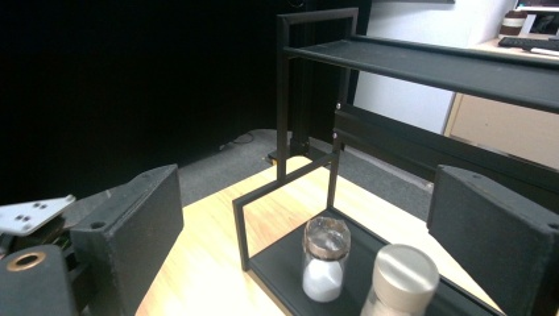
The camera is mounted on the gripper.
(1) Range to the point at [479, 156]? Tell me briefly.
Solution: Approximately 0.30 m.
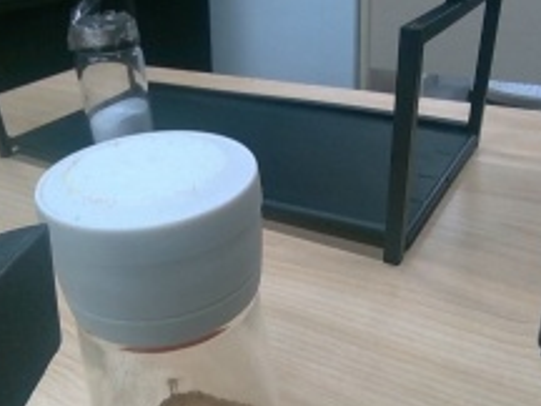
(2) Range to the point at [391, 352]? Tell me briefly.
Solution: Approximately 0.30 m.
